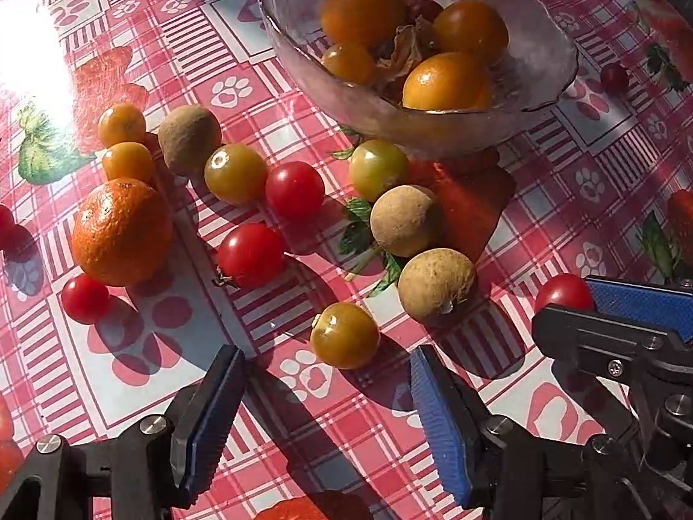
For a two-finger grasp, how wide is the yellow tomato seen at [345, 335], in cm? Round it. 2
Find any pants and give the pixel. can't see any pants
